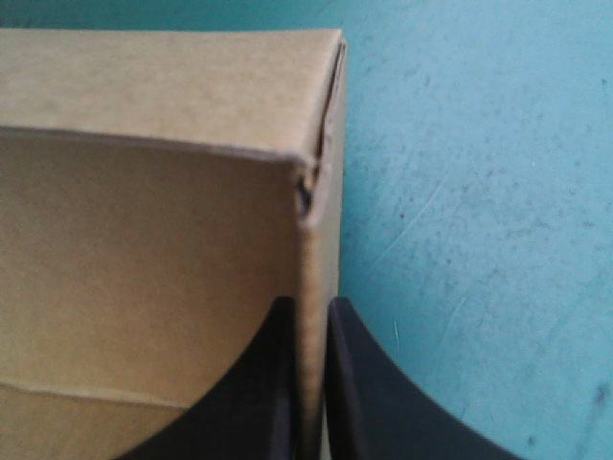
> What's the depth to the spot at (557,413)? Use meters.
approximately 0.217 meters
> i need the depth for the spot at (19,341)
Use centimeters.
approximately 20.0 centimeters
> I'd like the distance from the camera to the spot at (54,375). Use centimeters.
approximately 20.4 centimeters
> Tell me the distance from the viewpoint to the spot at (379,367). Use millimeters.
approximately 86 millimeters
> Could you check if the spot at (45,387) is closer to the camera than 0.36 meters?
yes
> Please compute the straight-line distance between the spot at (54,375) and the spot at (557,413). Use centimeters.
approximately 22.4 centimeters
